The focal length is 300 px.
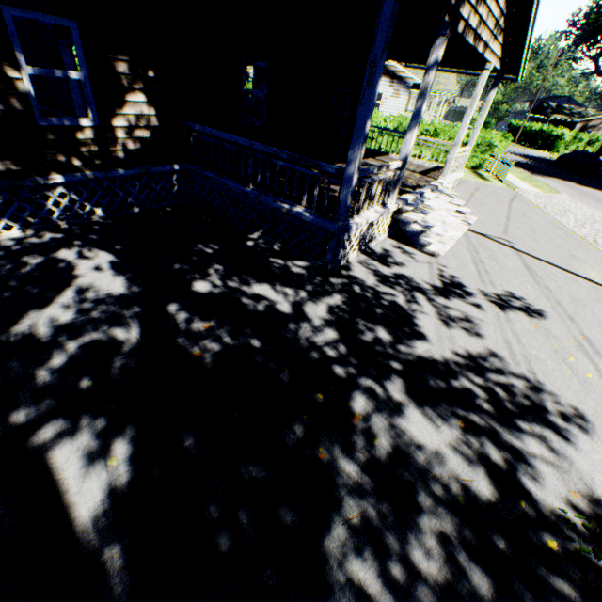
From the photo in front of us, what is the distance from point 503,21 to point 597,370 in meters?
9.30

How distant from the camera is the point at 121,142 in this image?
666cm

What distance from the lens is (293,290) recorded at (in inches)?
230

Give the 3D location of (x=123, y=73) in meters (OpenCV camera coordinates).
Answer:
(-3.62, -4.63, 6.14)

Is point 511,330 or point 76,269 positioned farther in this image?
point 511,330

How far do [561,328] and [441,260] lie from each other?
2932mm

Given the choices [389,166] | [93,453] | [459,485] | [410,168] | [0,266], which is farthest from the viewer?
[410,168]

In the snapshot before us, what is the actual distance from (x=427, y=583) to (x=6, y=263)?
7.43m

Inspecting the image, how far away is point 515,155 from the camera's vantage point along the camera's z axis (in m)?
33.5

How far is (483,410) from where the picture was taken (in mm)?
4113

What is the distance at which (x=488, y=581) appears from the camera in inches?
103

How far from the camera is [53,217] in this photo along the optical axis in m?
6.35

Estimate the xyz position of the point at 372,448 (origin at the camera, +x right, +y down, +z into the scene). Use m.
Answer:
(0.81, 1.69, 3.45)

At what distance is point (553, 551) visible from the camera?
287cm

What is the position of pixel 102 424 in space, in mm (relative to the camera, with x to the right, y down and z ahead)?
(-2133, 1332, 3242)

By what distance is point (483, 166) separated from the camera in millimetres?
20797

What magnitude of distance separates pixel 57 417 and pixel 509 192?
20.6 meters

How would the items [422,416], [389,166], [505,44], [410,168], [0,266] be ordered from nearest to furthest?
1. [422,416]
2. [0,266]
3. [389,166]
4. [505,44]
5. [410,168]

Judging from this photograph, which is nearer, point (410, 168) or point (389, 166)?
point (389, 166)

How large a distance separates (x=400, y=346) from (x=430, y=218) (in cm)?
539

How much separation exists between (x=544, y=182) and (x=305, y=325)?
23684 millimetres

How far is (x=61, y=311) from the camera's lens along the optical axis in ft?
14.8

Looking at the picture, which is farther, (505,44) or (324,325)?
(505,44)
